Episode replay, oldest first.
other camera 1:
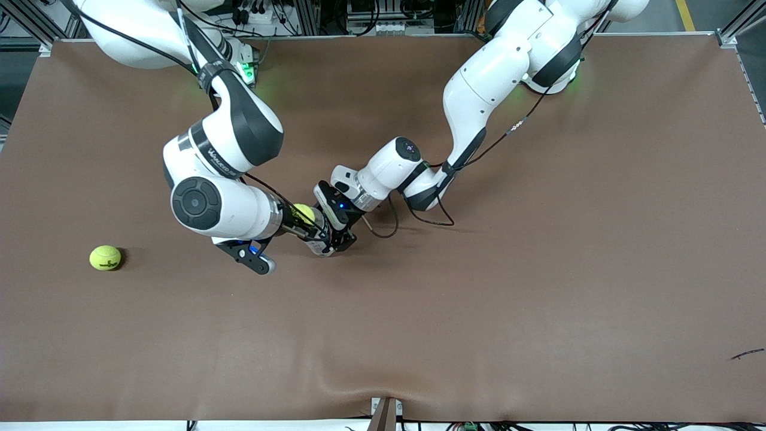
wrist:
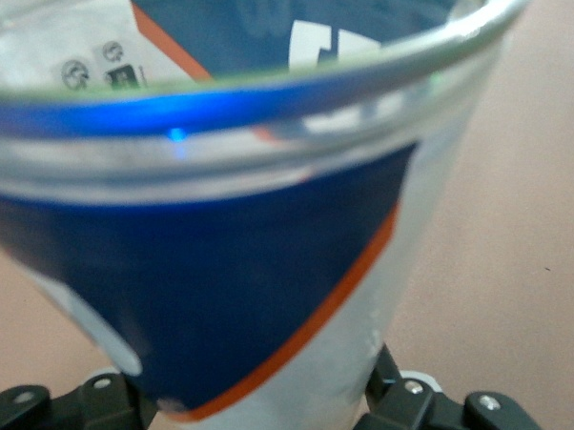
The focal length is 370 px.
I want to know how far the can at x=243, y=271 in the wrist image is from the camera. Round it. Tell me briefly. Looks like 10 cm.
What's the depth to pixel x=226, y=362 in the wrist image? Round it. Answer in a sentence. I'd estimate 10 cm.
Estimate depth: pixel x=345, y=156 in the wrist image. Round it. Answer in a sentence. It's roughly 13 cm from the lens.
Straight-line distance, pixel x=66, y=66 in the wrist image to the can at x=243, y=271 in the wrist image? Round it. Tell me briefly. Straight line: 15 cm.
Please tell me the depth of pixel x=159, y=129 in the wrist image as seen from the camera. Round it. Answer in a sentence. Pixel x=159, y=129 in the wrist image sits about 13 cm away.
